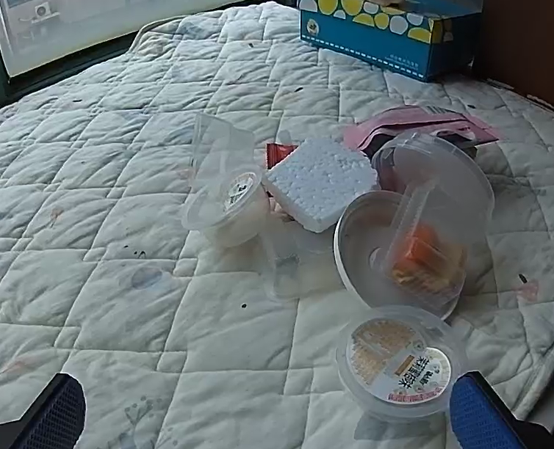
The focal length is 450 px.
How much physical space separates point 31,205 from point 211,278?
206mm

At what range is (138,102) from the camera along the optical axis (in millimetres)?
531

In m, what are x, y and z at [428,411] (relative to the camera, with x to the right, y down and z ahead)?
(0.073, 0.089, 0.195)

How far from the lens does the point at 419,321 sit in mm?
244

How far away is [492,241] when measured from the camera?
0.329 m

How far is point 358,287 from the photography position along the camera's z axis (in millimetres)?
263

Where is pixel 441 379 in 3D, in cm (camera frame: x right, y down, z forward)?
(8.5, 7.9, 21.3)

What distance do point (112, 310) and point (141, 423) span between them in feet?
0.293

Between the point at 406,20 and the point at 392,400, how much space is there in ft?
1.532

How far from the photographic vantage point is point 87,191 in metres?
0.395

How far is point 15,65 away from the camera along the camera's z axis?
607mm

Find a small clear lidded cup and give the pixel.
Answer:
(228, 202)

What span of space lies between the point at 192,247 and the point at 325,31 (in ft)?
1.404

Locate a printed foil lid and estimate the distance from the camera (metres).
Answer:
[401, 364], 0.221 metres

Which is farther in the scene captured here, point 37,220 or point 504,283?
point 37,220

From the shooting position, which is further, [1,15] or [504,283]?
[1,15]

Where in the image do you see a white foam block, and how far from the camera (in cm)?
[323, 180], 30.6 cm

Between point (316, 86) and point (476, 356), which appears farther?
point (316, 86)

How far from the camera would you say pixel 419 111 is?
0.369m

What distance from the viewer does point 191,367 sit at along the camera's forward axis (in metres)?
0.257

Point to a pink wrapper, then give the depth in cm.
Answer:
[418, 122], 35.2 cm
